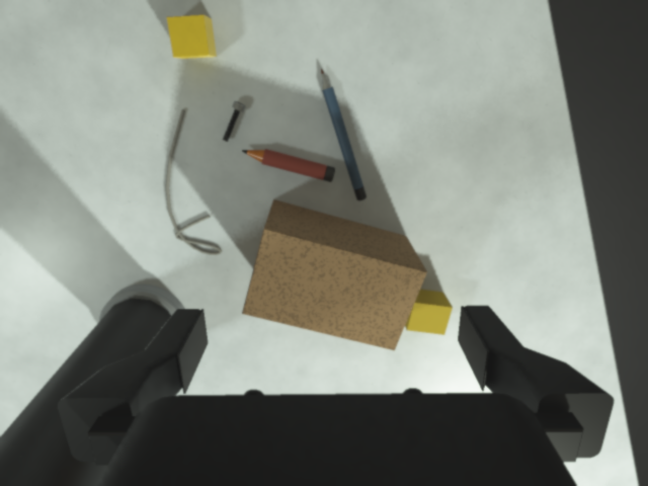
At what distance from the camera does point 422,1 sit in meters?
0.38

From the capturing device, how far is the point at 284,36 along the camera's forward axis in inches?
15.23

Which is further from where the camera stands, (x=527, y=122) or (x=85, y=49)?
(x=527, y=122)

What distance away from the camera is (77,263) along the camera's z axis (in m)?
0.46

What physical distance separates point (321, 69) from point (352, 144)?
0.07 meters

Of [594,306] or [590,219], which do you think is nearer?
[594,306]

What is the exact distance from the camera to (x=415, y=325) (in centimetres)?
45.4

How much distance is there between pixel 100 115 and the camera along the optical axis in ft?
1.33

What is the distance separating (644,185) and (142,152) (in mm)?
1333

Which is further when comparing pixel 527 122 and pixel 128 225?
pixel 128 225

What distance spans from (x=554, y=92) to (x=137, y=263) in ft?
1.45

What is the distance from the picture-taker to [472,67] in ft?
1.31

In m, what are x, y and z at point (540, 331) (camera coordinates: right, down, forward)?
(0.245, 0.101, 0.500)

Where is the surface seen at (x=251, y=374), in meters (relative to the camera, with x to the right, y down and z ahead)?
(-0.084, 0.152, 0.512)

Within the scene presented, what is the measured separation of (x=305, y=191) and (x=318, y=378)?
22.4 cm

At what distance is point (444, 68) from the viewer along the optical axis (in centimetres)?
39.9

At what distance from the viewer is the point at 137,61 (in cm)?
39.1
